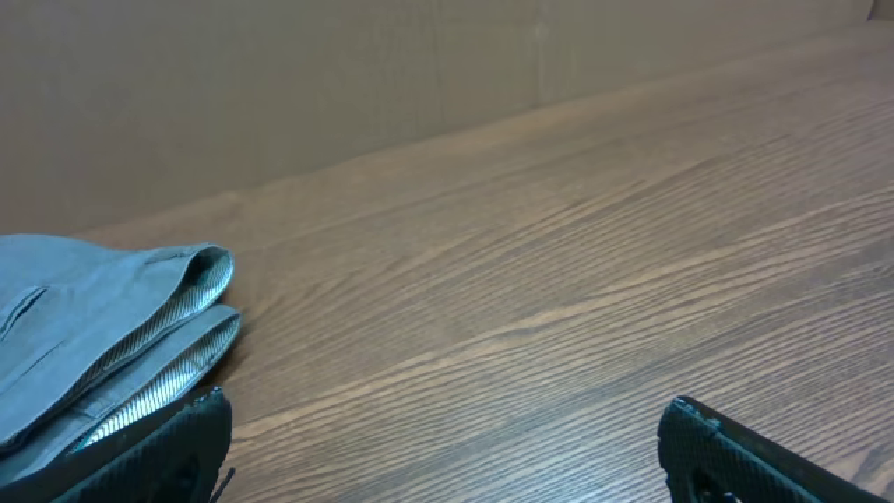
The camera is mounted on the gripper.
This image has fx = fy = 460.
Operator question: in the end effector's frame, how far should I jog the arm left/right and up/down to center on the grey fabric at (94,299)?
0.220 m to the left; 0.077 m down
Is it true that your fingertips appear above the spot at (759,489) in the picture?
yes
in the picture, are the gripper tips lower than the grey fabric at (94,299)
yes
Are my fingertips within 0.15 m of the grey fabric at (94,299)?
no
